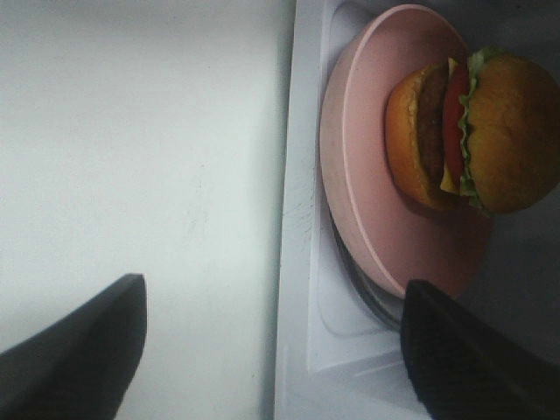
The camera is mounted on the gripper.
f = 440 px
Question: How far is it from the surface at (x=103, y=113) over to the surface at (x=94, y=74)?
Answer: Somewhere around 2.1 centimeters.

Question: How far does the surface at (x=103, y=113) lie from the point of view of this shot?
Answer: 23.6 centimeters.

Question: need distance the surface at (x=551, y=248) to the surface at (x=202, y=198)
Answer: Somewhere around 29.0 centimeters.

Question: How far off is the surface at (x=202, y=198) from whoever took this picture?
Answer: The surface at (x=202, y=198) sits about 27.3 centimeters away.

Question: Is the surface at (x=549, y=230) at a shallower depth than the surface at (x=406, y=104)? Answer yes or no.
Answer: No.

